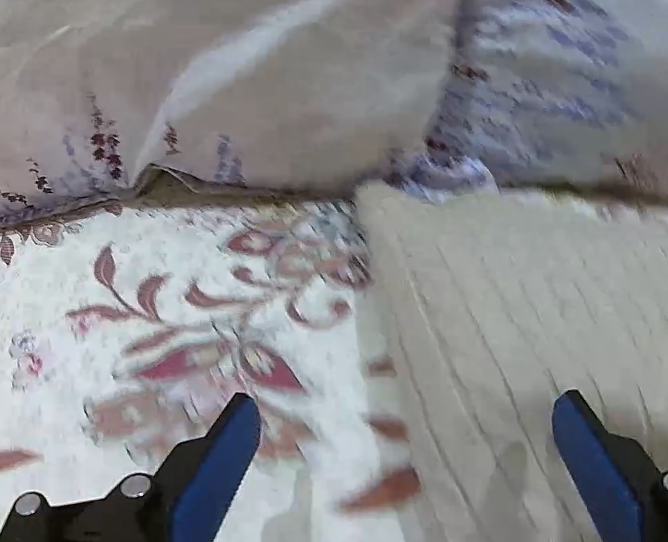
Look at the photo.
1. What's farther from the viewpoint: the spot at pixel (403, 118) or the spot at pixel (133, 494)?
spot at pixel (403, 118)
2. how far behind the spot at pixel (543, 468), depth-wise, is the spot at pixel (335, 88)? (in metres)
0.106
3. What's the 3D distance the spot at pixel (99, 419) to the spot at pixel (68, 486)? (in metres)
0.030
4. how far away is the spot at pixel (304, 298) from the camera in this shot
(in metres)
0.198
